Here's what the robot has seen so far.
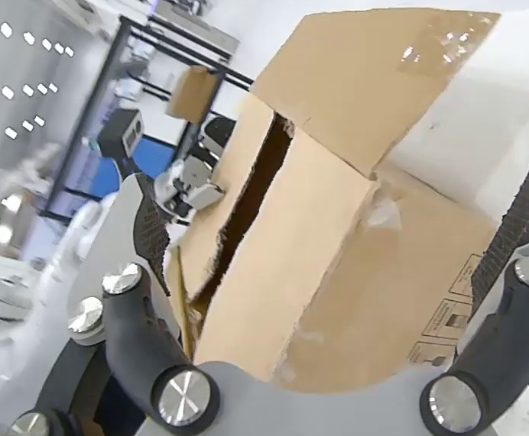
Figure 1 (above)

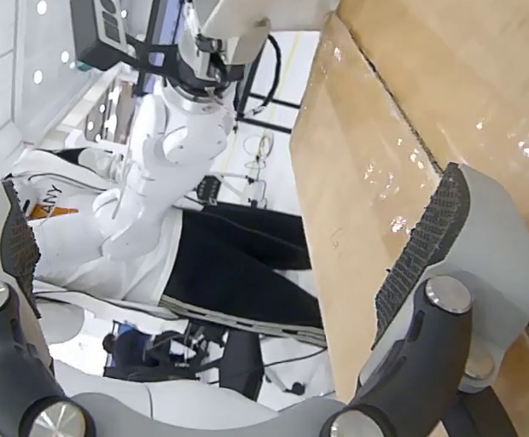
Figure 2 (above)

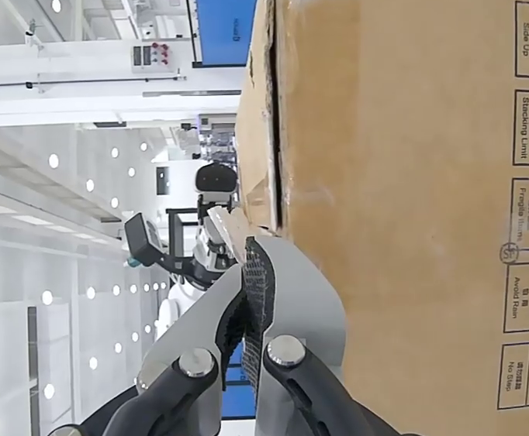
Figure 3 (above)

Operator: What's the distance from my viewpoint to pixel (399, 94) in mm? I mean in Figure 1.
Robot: That's 197 mm.
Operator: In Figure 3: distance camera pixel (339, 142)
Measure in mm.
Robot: The camera is 171 mm from pixel (339, 142).
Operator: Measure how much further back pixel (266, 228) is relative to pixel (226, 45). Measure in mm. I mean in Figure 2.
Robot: By about 763 mm.
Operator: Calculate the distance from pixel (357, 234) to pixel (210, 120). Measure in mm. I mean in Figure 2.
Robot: 246 mm
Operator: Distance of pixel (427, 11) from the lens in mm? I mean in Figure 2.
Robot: Roughly 193 mm.
